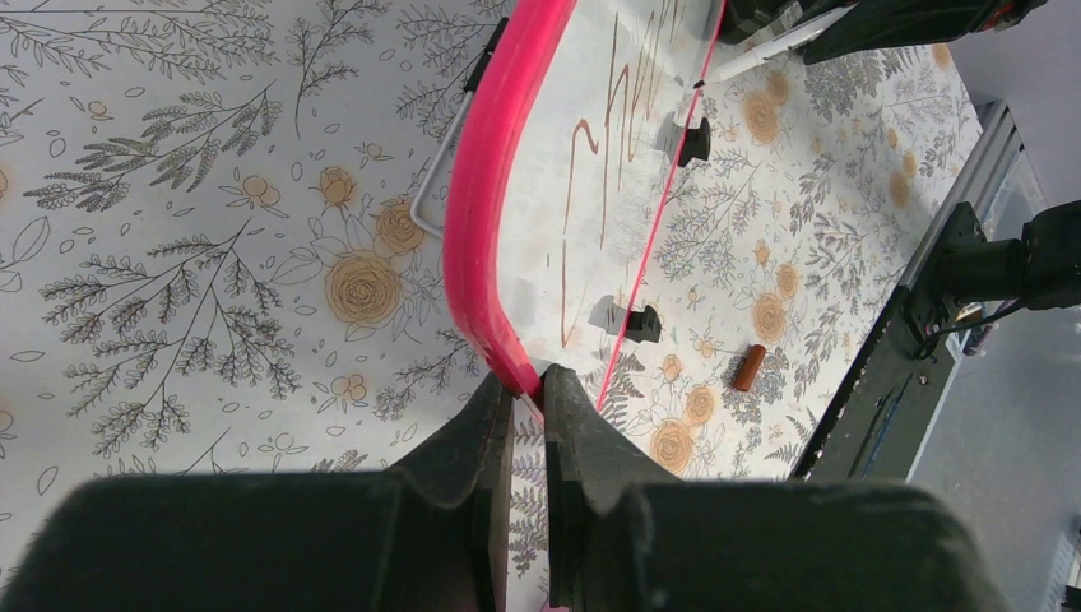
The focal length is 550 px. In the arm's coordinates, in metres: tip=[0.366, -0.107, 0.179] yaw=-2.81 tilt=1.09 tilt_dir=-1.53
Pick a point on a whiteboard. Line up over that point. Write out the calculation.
Whiteboard: pixel (478, 217)
Where the gripper would land: (388, 383)
Offset right in the picture ~ -0.040 m (measured in the arm's xy plane; from this camera angle, the point appears right of the landing spot)
Offset up in the picture ~ 0.024 m
Picture right, in the arm's axes = (cos(yaw), sin(yaw)) = (cos(-2.81), sin(-2.81)) = (-0.946, -0.326)
Picture up, in the arm's axes = (-sin(yaw), cos(yaw)) = (0.326, -0.946)
Move = offset right * picture right + offset up * picture up = -0.040 * (-0.946, -0.326) + 0.024 * (0.326, -0.946) = (0.046, -0.010) m
New position = tip + move = (0.366, -0.107) + (0.046, -0.010) = (0.412, -0.117) m
Distance to move = sqrt(0.046**2 + (-0.010)**2) = 0.047 m
Already lined up (within 0.02 m)? 0.047 >= 0.02, so no
